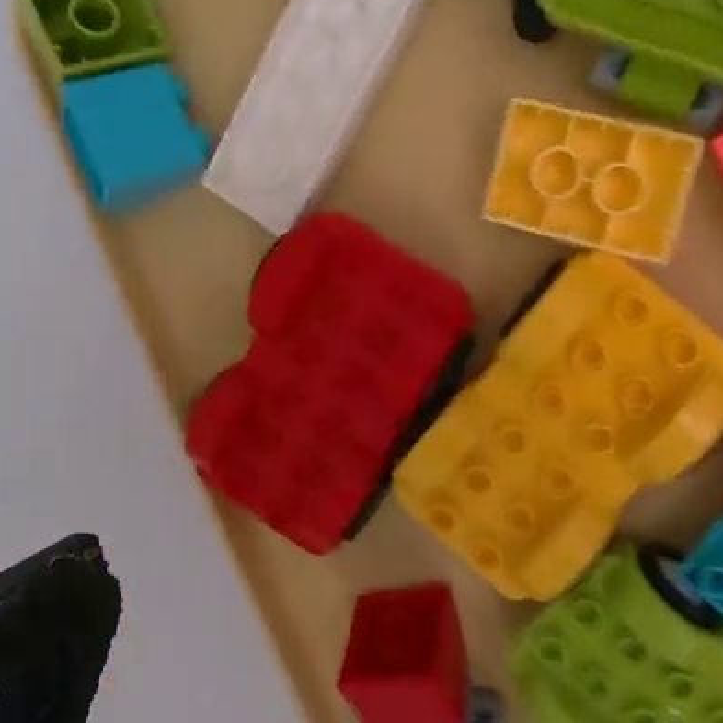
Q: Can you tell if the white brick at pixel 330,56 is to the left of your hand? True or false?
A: True
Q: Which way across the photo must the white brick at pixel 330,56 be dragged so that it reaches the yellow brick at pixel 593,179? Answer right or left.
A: Right
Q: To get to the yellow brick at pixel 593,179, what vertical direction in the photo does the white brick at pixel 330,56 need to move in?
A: Down
